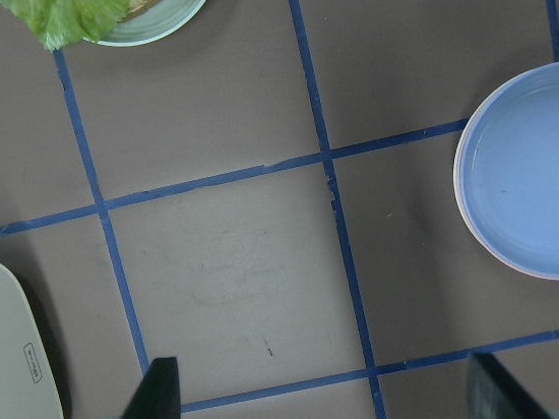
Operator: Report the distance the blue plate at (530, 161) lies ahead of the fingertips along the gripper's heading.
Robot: Roughly 0.322 m.
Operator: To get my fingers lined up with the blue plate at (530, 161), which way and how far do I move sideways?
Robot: Around 0.232 m to the right.
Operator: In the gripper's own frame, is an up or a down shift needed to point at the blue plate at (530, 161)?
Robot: It's up.
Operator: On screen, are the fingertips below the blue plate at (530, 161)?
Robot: Yes.
